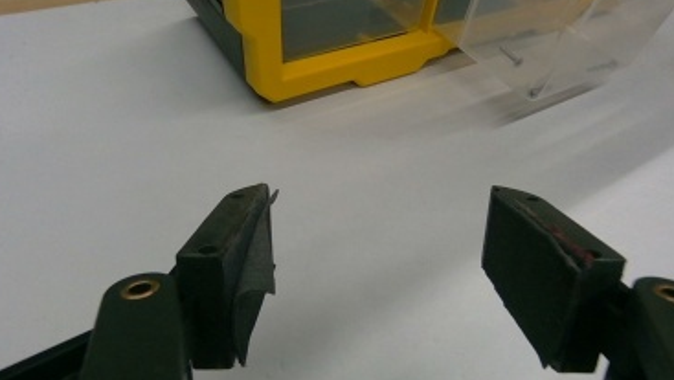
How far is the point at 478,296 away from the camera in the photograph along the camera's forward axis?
0.18 metres

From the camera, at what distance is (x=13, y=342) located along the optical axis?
0.15m

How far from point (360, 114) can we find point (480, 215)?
0.329 feet

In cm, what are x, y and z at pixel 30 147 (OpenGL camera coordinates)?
(-16.8, 2.3, -21.9)

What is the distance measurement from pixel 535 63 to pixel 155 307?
242 millimetres

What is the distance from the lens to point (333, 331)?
0.540ft

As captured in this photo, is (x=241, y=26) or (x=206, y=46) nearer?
(x=241, y=26)

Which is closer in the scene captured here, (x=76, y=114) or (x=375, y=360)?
(x=375, y=360)

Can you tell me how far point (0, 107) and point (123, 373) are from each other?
264 millimetres

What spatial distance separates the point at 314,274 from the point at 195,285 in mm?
114

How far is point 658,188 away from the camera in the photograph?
0.785 feet

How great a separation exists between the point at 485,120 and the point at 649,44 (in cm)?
22.8

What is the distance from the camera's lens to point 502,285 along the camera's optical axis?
0.310 ft

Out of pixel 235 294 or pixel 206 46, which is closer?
pixel 235 294

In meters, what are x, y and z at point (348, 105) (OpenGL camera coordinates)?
(0.007, 0.056, -0.267)

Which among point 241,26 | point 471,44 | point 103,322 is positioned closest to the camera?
point 103,322

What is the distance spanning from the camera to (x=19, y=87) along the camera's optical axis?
0.829 ft

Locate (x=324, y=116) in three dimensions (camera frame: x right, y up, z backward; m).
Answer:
(-0.008, 0.047, -0.257)

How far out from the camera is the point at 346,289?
17.8 cm

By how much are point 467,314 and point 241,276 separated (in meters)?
0.13

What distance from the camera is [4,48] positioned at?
279 mm

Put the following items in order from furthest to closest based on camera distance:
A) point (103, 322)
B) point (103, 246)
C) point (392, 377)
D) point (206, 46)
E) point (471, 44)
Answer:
point (206, 46), point (471, 44), point (103, 246), point (392, 377), point (103, 322)

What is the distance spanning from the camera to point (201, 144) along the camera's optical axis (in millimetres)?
231
